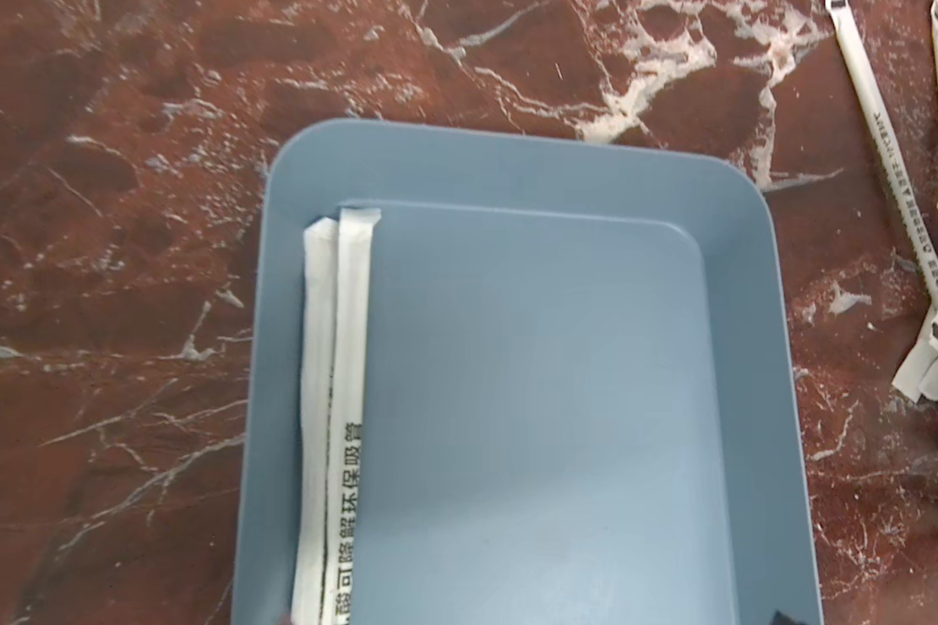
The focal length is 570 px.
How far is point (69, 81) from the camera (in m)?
0.21
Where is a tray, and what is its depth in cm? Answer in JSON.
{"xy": [584, 532], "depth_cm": 21.7}
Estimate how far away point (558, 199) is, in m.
0.24
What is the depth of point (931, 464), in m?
0.26
